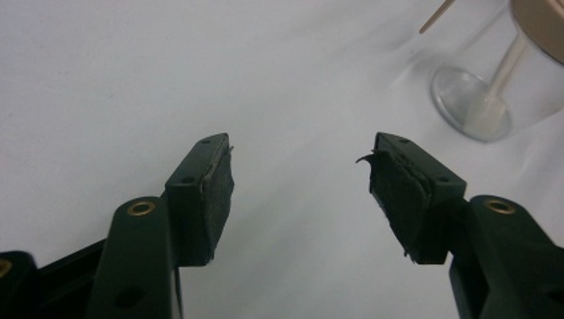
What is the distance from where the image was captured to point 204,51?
0.682ft

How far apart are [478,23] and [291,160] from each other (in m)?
0.271

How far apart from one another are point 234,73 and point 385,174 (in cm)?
14.2

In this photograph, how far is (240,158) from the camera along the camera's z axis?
17.8 cm

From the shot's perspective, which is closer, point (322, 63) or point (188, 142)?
point (188, 142)

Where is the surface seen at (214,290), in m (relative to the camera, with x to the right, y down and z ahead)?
(-0.034, 0.066, 0.144)

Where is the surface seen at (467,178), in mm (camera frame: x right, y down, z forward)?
(135, 14, 209)

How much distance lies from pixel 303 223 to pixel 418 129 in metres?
0.121

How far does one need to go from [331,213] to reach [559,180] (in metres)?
0.196

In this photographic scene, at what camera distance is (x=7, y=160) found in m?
0.150

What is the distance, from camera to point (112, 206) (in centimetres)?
15.2

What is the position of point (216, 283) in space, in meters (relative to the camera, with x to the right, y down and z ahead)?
(-0.033, 0.063, 0.145)

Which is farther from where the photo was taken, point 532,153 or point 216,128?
point 532,153

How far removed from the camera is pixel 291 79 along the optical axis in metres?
0.214

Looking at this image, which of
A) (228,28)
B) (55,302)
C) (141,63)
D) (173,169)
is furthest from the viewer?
(228,28)

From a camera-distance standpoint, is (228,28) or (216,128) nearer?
(216,128)

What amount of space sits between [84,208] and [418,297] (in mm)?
189

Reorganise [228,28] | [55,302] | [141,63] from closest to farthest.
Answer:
1. [55,302]
2. [141,63]
3. [228,28]

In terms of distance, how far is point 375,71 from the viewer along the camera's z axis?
236 millimetres

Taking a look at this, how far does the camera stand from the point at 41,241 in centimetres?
13.8

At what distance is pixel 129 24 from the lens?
0.671ft

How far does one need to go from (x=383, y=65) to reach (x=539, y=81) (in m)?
0.102

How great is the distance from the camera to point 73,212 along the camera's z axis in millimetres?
146
